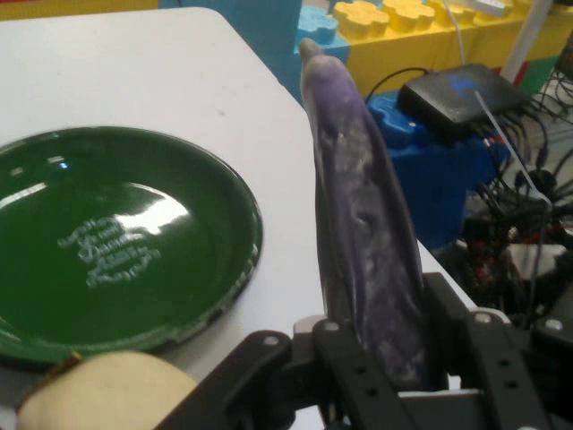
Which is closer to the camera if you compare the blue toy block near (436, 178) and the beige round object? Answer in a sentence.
The beige round object is closer to the camera.
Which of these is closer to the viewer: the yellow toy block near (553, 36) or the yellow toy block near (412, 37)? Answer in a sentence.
That would be the yellow toy block near (412, 37).
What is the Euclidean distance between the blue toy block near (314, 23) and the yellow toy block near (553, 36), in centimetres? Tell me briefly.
About 93.7 cm.
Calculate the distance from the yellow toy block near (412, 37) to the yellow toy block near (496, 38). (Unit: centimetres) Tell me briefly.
Best guess: 33.8 cm.
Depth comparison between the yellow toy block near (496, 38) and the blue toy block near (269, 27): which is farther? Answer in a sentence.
That would be the yellow toy block.
